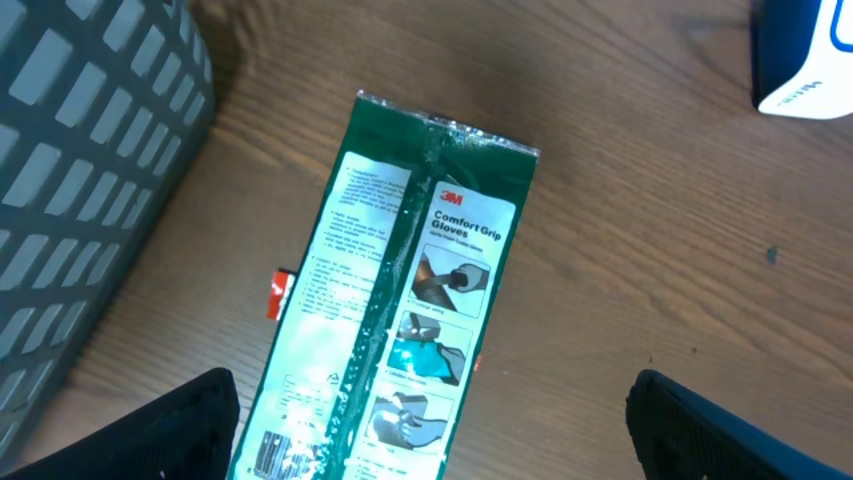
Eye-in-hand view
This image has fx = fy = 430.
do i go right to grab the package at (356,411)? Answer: no
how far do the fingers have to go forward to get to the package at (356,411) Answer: 13.5 cm
